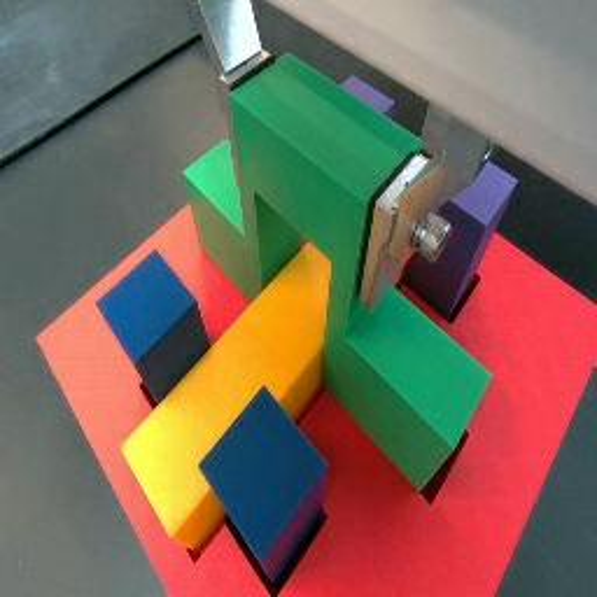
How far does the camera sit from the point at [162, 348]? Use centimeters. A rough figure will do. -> 14
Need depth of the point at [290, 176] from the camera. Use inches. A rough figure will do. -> 5
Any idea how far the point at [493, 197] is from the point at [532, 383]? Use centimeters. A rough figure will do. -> 8
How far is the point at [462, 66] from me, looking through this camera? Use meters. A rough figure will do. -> 0.07
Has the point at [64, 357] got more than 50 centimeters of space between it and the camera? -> nope
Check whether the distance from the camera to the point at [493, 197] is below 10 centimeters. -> nope
